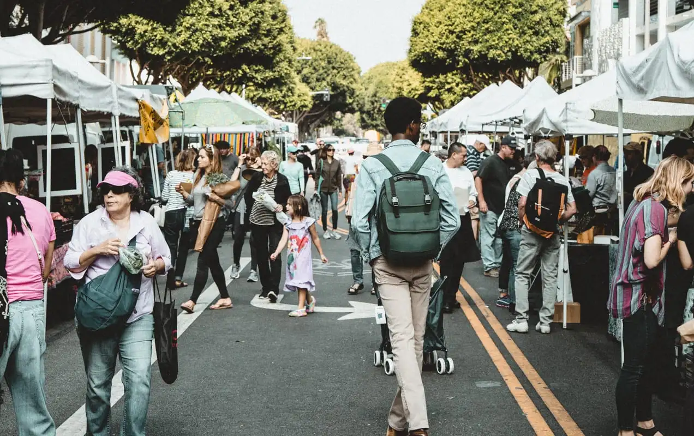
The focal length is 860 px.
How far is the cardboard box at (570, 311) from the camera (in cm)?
884.4
